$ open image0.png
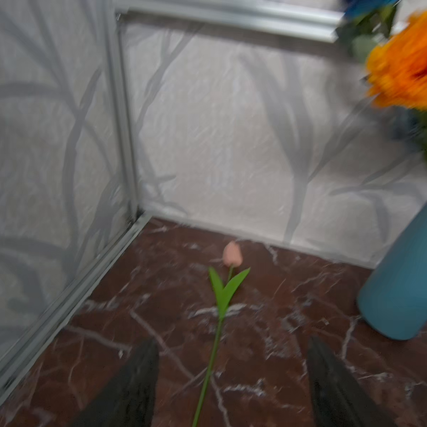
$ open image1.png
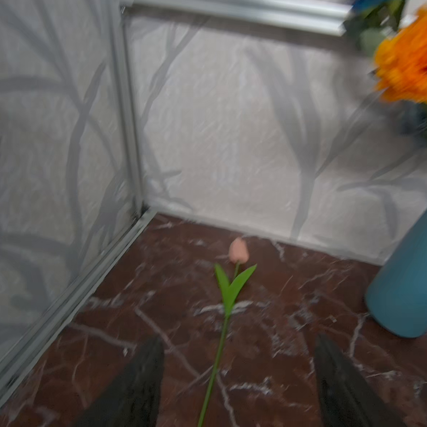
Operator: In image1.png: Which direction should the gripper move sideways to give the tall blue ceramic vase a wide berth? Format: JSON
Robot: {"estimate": "left"}
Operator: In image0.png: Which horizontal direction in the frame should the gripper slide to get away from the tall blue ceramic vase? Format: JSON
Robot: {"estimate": "left"}
